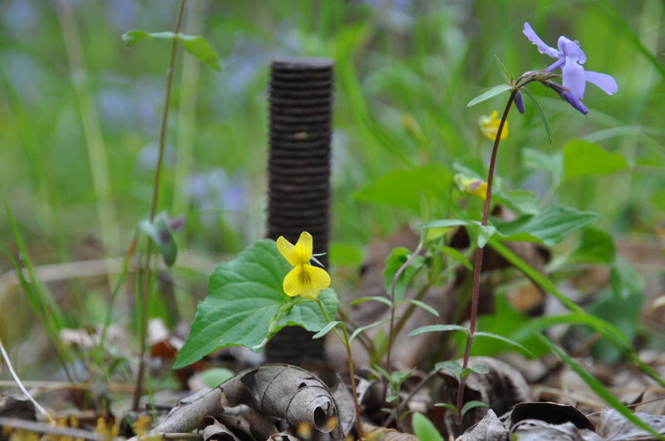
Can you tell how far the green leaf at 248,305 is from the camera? 11.6 inches
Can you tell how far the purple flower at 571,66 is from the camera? 10.4 inches
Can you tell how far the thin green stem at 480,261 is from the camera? 11.0 inches
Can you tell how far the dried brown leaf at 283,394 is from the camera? 11.7 inches
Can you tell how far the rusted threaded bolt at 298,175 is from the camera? 14.2 inches
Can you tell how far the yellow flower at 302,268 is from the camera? 10.6 inches
